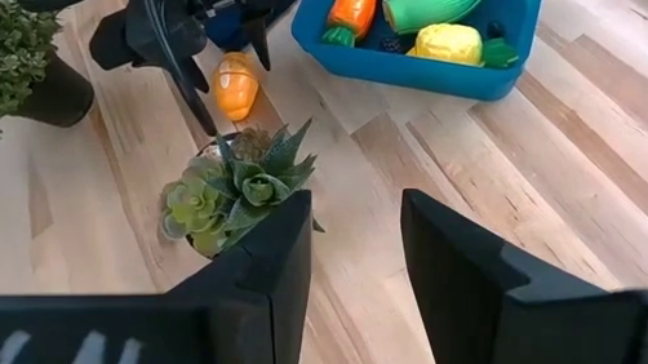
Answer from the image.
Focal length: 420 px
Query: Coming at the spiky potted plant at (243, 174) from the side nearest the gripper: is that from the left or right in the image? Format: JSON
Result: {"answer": "right"}
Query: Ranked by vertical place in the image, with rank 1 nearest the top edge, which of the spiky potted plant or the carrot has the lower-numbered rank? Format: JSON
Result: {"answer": "the carrot"}
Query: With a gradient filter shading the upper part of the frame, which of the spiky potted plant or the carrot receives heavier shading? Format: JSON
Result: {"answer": "the carrot"}
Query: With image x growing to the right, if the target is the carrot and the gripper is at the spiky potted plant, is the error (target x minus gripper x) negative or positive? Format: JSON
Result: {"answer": "positive"}
